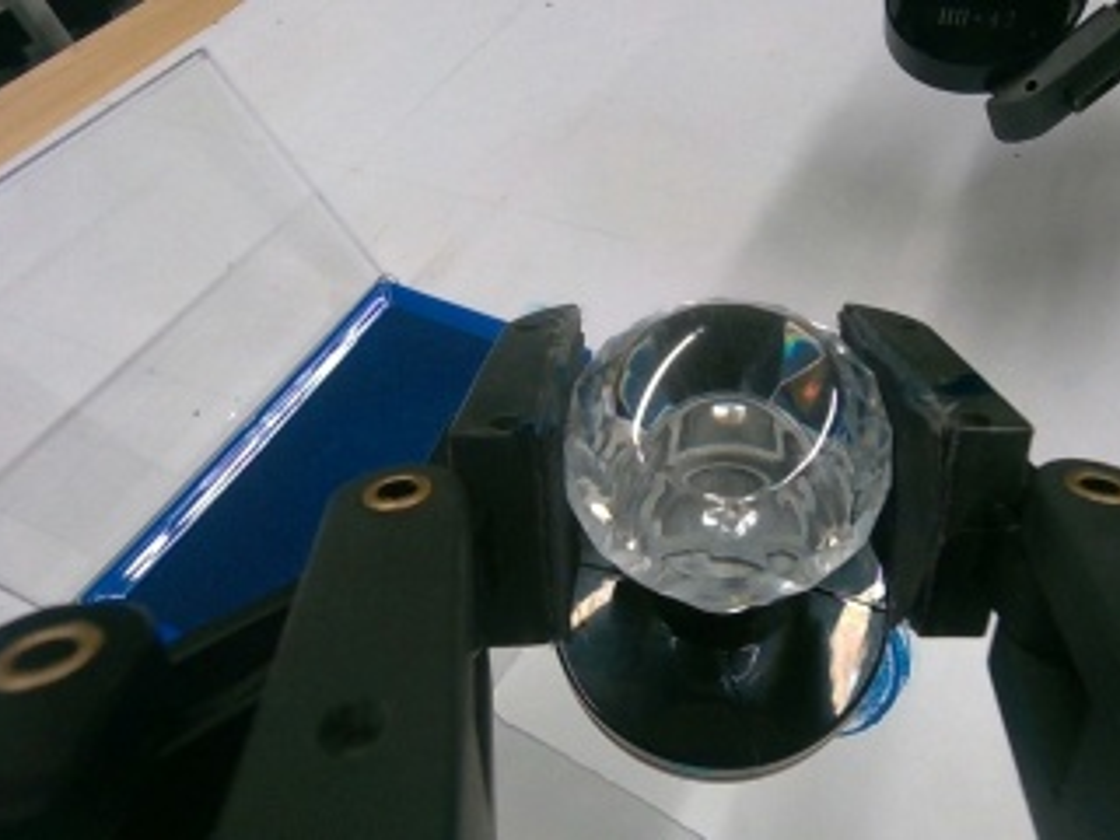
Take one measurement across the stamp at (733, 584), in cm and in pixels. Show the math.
Real size: about 6.3 cm
Edges: (733, 302), (733, 778)
Apparent size = 778 - 302 = 476 px
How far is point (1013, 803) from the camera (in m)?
0.18
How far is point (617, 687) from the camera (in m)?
0.10
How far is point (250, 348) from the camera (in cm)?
26.8
